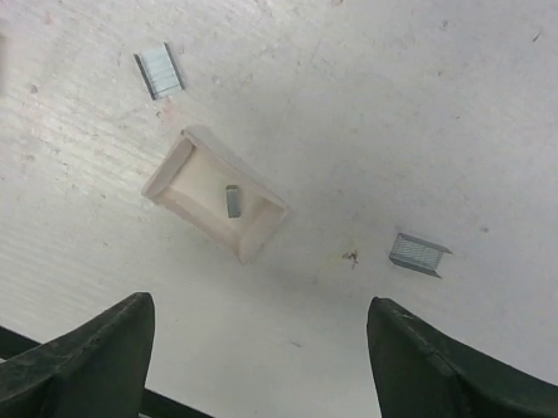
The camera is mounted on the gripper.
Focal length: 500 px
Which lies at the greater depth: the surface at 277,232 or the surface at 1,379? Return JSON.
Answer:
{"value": "surface at 277,232"}
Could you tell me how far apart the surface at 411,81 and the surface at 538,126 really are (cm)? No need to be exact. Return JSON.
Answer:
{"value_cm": 6}
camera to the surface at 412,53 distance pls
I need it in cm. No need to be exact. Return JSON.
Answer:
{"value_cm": 20}
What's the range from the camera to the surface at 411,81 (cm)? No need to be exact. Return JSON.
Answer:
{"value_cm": 20}
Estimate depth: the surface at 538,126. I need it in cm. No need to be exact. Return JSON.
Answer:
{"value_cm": 21}
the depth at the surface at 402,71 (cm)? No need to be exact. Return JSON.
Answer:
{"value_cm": 20}
